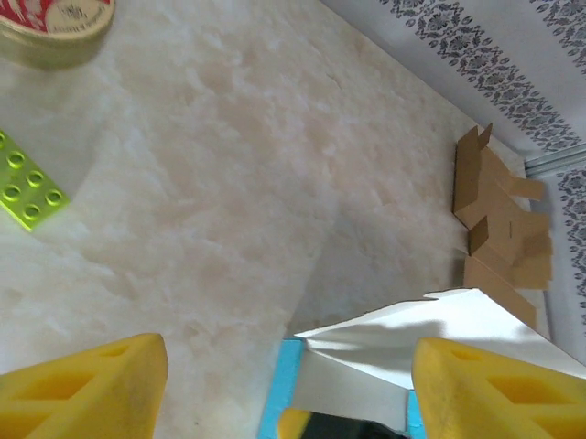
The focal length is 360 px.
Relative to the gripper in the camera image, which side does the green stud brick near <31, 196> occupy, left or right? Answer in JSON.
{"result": "left"}
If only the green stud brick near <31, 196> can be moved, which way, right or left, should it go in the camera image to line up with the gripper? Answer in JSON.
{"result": "right"}
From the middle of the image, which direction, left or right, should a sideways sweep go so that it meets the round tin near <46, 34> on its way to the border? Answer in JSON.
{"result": "left"}
